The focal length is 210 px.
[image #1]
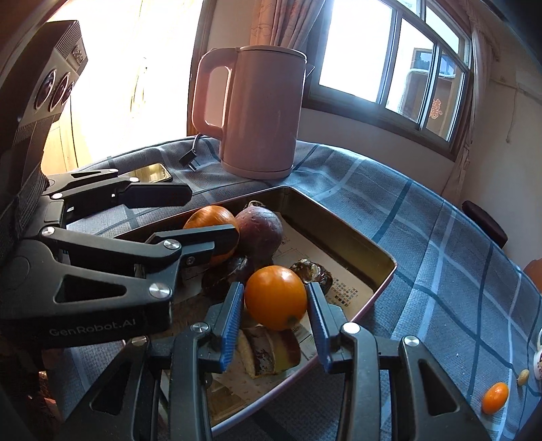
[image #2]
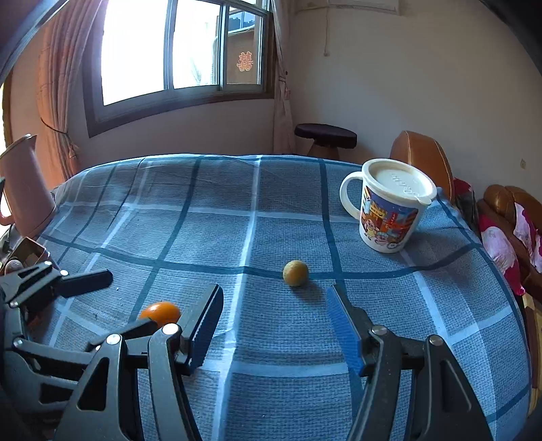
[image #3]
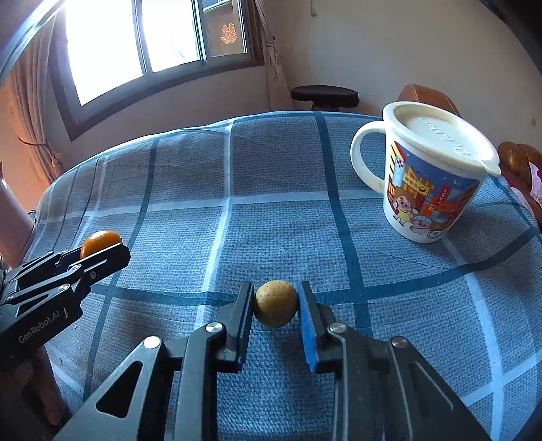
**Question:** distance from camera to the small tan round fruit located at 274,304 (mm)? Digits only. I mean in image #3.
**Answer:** 103

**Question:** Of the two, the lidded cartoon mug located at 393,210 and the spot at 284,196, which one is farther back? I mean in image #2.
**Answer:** spot at 284,196

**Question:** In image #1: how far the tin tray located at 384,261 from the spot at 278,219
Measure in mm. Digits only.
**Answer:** 102

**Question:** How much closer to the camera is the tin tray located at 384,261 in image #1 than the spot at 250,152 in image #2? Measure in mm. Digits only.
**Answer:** 1851

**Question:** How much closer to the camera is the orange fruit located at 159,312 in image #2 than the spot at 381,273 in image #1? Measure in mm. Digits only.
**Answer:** 30

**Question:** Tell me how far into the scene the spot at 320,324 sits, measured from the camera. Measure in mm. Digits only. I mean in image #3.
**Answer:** 80

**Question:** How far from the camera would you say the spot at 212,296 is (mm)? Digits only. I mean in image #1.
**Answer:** 158

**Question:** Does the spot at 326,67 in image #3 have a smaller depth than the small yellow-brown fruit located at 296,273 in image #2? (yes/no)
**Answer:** no

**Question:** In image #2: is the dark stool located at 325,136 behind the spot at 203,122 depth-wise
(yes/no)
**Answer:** yes

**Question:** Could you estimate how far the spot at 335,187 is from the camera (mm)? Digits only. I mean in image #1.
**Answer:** 339

